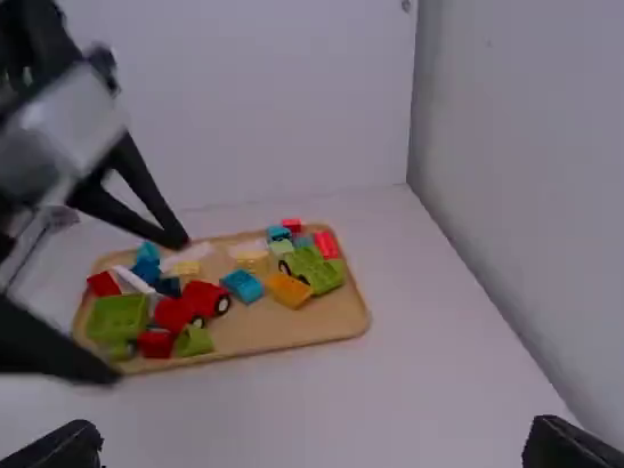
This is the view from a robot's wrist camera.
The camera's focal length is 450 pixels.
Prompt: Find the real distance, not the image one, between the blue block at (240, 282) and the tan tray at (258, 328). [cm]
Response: That's roughly 7.8 cm.

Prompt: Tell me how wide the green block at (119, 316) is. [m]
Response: About 0.072 m across.

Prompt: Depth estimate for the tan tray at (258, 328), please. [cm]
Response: It's roughly 57.1 cm from the lens.

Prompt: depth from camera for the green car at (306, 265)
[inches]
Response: Its depth is about 25.0 in.

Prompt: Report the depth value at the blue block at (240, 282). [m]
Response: Around 0.614 m.

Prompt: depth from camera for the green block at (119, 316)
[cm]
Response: Around 55.8 cm.

